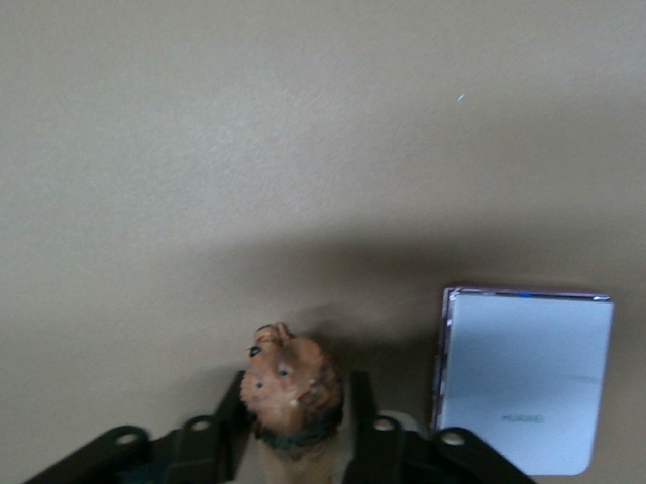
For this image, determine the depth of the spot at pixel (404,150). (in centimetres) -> Roughly 17.5 cm from the viewpoint.
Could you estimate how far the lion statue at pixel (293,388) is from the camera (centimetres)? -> 12.0 cm or so.
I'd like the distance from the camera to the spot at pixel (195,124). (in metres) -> Looks like 0.172 m.
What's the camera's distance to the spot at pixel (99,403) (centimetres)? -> 18.5 cm.
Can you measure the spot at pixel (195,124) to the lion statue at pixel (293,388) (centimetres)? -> About 12.0 cm.
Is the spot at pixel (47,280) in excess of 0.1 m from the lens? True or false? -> true
